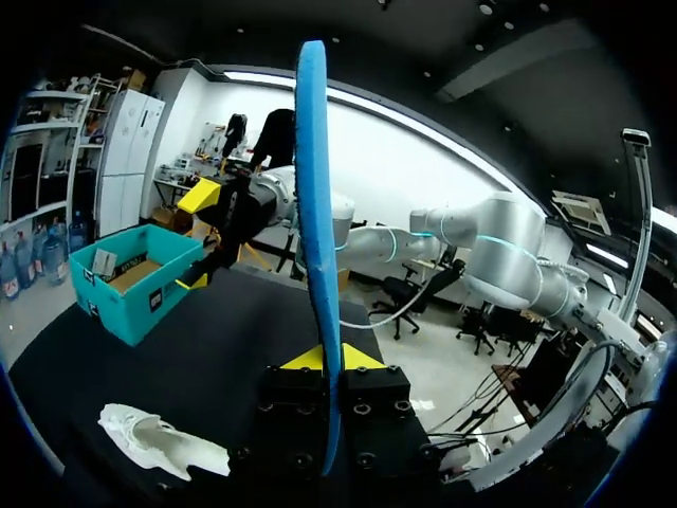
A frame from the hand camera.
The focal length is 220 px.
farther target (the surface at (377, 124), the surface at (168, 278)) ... surface at (377, 124)
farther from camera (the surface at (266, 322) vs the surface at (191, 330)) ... surface at (266, 322)
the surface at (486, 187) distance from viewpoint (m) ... 3.09
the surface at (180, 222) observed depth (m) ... 2.73
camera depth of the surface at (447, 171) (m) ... 3.02
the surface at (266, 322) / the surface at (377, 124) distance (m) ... 3.16
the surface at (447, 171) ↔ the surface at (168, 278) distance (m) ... 3.66
